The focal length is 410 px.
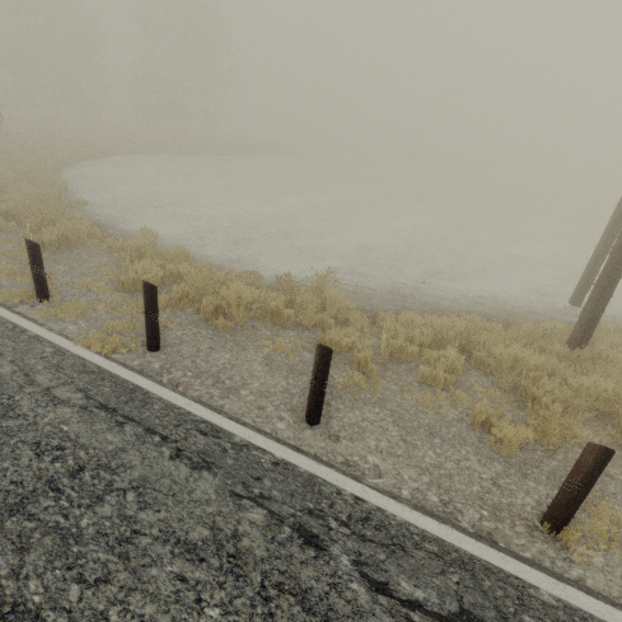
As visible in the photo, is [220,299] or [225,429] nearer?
[225,429]

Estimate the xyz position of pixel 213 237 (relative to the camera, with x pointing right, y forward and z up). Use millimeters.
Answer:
(-3044, 12494, 2217)

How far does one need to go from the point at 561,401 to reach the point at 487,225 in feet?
55.1

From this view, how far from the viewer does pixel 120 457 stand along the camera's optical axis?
3531 mm

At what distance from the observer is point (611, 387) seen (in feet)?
17.8

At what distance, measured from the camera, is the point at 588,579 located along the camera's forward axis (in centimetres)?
332

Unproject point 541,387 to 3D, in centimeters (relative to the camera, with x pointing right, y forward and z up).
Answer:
(311, 571, -106)

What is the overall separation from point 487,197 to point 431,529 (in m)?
32.6

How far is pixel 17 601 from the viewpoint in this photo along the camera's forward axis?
2.30 meters

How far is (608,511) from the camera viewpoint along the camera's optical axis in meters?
4.05

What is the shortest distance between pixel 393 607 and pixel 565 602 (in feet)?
4.41

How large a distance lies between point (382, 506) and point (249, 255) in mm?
8705

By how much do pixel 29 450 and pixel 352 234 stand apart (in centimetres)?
1314

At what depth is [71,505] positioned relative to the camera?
9.79 ft

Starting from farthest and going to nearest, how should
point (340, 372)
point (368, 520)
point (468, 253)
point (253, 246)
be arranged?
point (468, 253) → point (253, 246) → point (340, 372) → point (368, 520)

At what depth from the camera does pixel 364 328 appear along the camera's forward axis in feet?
23.6

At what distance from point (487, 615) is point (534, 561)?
0.89 m

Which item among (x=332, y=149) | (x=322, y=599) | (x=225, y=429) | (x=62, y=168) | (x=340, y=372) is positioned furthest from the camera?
(x=332, y=149)

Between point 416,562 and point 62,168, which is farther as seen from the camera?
point 62,168

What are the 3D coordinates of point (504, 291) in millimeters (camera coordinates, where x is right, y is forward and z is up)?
(4956, 10994, 442)

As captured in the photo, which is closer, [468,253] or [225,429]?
[225,429]

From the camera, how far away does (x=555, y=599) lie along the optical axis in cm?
299
